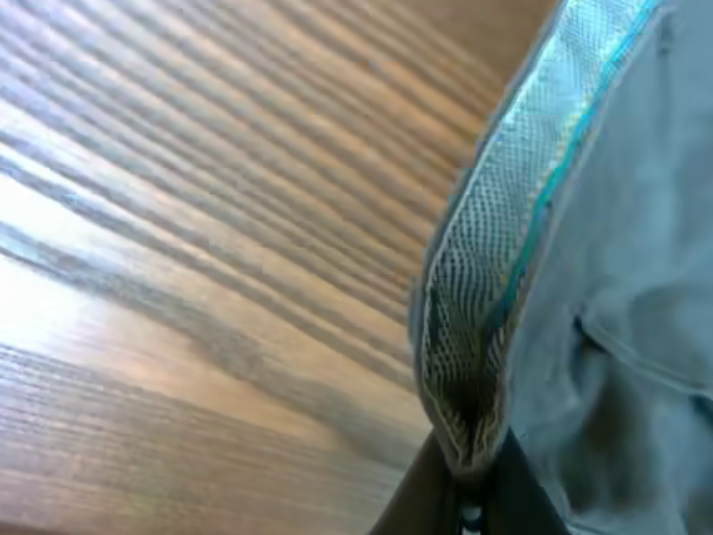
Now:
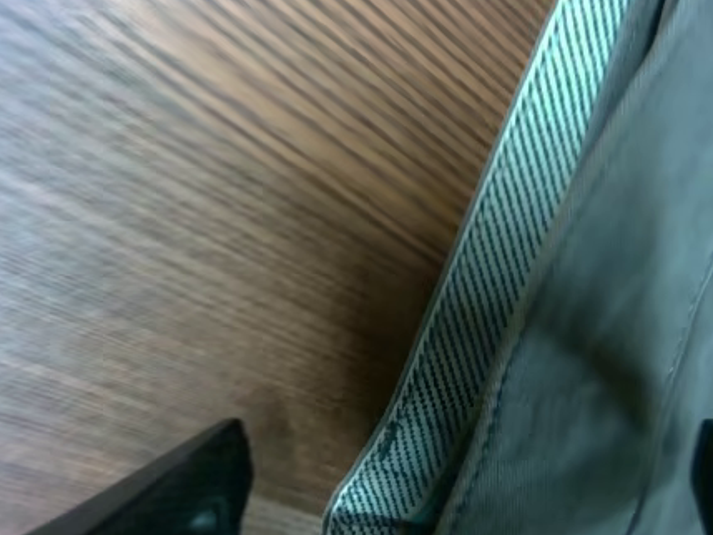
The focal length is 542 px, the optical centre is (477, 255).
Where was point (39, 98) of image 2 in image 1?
out of view
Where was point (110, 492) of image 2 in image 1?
on the gripper
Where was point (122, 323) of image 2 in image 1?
out of view
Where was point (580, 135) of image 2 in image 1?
out of view
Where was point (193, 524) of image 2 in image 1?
on the gripper
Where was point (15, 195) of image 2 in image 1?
out of view
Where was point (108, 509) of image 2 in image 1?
on the gripper
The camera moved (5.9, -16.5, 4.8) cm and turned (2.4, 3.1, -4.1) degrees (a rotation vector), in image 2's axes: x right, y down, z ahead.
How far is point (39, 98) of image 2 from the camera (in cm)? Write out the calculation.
In image 1: out of view, so can't triangulate
Depth by eye ~ 8.7 cm
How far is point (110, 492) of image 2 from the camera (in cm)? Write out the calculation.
In image 1: it moves with the camera, so can't triangulate
Depth by eye ~ 6.7 cm
